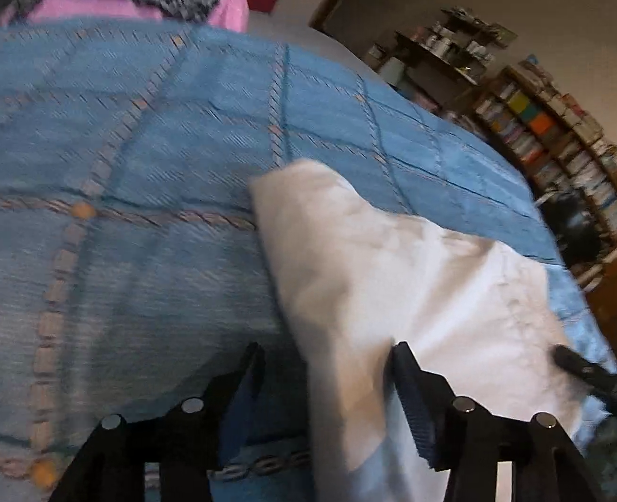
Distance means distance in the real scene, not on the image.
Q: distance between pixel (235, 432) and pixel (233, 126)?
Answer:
213 mm.
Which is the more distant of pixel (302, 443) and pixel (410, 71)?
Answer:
Pixel (410, 71).
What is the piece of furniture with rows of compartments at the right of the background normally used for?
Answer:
It is used for storing and displaying things such as books.
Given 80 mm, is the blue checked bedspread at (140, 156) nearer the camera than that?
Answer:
Nope.
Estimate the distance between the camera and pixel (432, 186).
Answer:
326 mm.
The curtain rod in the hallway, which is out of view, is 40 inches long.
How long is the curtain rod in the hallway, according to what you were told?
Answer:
40 inches
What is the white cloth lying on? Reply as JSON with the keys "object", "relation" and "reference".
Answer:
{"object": "white cloth", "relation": "on", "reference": "blue cover"}
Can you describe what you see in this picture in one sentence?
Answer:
A white cloth is draped near my black gripper on a blue denim-look cover with a stitched pattern, with shelves full of items in the background.
